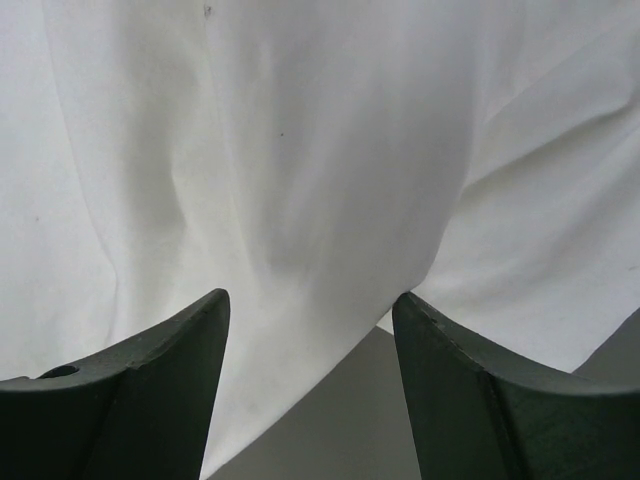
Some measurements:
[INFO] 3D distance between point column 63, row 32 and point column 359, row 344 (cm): 19
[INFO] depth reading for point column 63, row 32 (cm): 16
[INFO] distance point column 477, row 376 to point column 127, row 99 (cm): 16
